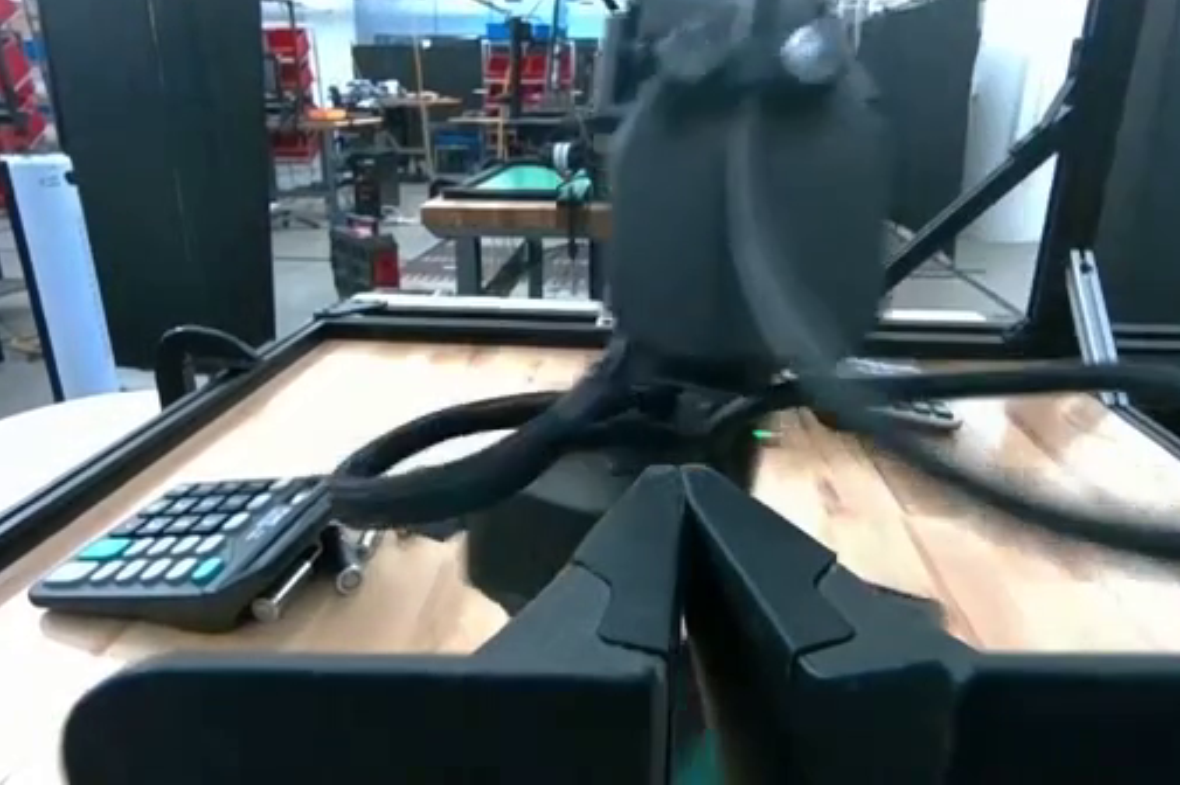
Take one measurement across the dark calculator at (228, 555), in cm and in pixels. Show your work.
Real size ~ 12.4 cm
Opposite edges: (65, 562), (321, 552)
Size in the image = sqrt((321 - 65)**2 + (562 - 552)**2) = 256 px
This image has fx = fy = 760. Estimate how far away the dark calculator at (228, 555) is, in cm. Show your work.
Depth = focal length * real size / size in the image = 760 * 12.4 / 256 = 36.8 cm
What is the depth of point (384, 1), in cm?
458.5
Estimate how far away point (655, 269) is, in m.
0.156
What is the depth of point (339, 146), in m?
4.686
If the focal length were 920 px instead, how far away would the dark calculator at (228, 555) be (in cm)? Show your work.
Depth = focal length * real size / size in the image = 920 * 12.4 / 256 = 44.6 cm
